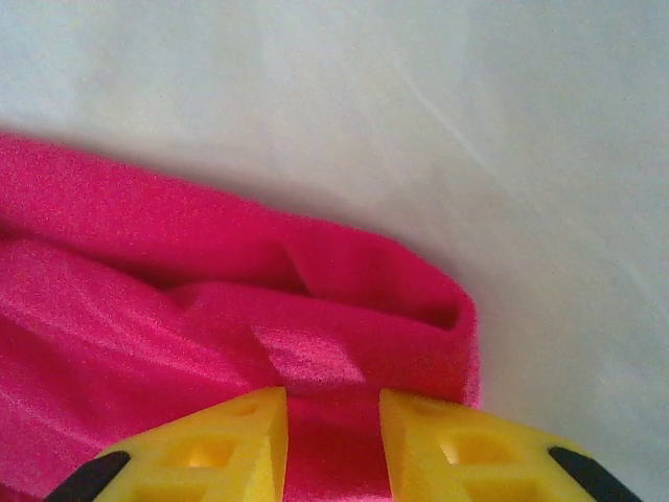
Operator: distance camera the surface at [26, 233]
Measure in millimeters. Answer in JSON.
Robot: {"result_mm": 104}
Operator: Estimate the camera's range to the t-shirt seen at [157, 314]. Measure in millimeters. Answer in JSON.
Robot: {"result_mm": 95}
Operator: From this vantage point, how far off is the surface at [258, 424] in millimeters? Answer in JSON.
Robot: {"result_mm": 73}
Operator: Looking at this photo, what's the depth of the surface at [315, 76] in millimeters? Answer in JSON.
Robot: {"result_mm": 71}
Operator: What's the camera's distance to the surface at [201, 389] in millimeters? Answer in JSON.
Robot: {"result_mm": 101}
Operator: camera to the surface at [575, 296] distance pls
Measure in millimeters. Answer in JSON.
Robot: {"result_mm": 68}
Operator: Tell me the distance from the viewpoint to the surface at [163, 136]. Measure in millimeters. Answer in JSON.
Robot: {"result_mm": 91}
